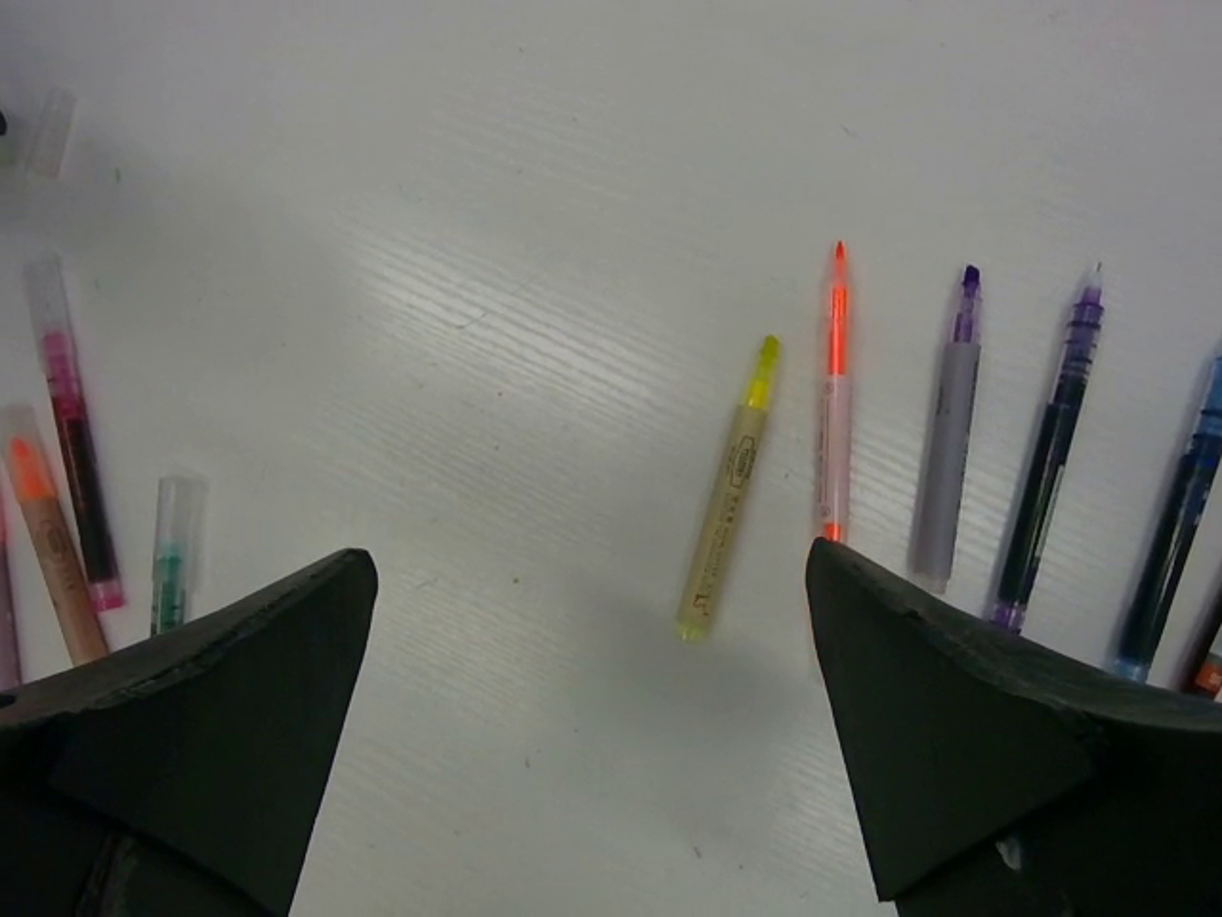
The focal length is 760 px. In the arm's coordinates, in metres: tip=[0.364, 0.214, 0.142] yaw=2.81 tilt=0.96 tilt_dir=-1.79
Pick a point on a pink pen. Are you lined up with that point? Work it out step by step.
Pink pen: pixel (44, 276)
Where the gripper would land, going straight down: (654, 545)
Offset right in the picture ≈ -0.242 m
Offset up in the picture ≈ 0.109 m
Picture right, in the arm's axes = (cos(yaw), sin(yaw)) = (cos(2.81), sin(2.81)) = (-0.946, 0.326)
Picture up, in the arm's axes = (-sin(yaw), cos(yaw)) = (-0.326, -0.946)
Move = offset right × picture right + offset up × picture up = -0.242 × (-0.946, 0.326) + 0.109 × (-0.326, -0.946) = (0.193, -0.182) m
Goal = tip + move = (0.364, 0.214) + (0.193, -0.182) = (0.557, 0.032) m
Distance to move = √(0.193² + (-0.182)²) = 0.265 m
Lined up (within 0.02 m)? 0.265 ≥ 0.02, so no
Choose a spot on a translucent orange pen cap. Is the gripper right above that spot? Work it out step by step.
Translucent orange pen cap: pixel (27, 467)
Where the gripper would land, going straight down: (654, 545)
Offset right in the picture ≈ -0.247 m
Offset up in the picture ≈ 0.033 m
Picture right, in the arm's axes = (cos(yaw), sin(yaw)) = (cos(2.81), sin(2.81)) = (-0.946, 0.326)
Picture up, in the arm's axes = (-sin(yaw), cos(yaw)) = (-0.326, -0.946)
Move = offset right × picture right + offset up × picture up = -0.247 × (-0.946, 0.326) + 0.033 × (-0.326, -0.946) = (0.223, -0.112) m
Goal = tip + move = (0.364, 0.214) + (0.223, -0.112) = (0.587, 0.102) m
Distance to move = √(0.223² + (-0.112)²) = 0.250 m
Lined up (within 0.02 m)? 0.250 ≥ 0.02, so no
